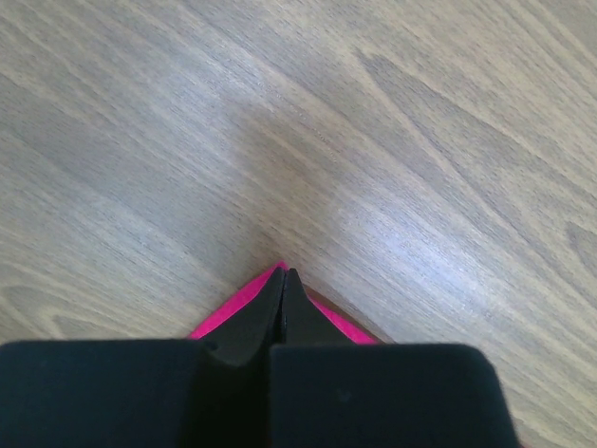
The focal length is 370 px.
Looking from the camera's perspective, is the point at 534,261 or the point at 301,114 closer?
the point at 301,114

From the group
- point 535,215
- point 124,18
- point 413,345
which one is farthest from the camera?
point 535,215

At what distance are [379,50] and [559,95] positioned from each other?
79 millimetres

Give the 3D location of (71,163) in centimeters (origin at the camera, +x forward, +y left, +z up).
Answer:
(14.8, 9.1, 2.4)

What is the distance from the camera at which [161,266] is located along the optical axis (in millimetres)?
160

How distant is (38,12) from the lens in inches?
5.36

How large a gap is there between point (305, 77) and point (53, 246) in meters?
0.125

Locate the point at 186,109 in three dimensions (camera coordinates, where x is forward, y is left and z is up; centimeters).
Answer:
(14.6, 4.4, 4.5)

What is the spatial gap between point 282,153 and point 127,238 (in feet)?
0.244

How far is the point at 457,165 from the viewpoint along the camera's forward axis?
0.158 meters

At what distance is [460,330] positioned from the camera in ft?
0.575

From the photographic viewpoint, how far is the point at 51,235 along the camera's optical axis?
15.4 cm

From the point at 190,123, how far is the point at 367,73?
0.240 feet

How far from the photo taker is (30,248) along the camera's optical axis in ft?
0.508

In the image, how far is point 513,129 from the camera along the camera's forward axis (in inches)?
6.13

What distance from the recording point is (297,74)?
14.6 centimetres

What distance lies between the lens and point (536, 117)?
0.155 m

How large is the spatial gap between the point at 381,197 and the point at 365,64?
0.054 metres

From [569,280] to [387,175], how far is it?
0.104 metres

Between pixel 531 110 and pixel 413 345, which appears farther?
pixel 531 110

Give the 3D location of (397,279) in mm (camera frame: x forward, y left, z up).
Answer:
(168, -45, -25)

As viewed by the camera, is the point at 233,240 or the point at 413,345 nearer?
the point at 413,345

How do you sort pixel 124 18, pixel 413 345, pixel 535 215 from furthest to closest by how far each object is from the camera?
pixel 535 215 → pixel 124 18 → pixel 413 345
